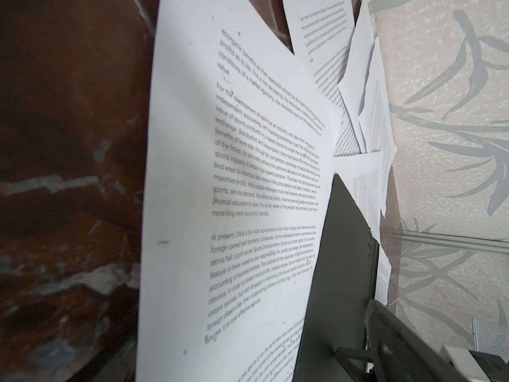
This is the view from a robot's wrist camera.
Q: Does the black folder seen at (x=343, y=288) lie to the right of the gripper in the frame?
[a] Yes
[b] No
A: a
Q: If the gripper travels 0.2 m the way it's pointing, do its fingertips stop short of the point level with the black folder seen at (x=343, y=288)?
[a] No
[b] Yes
A: a
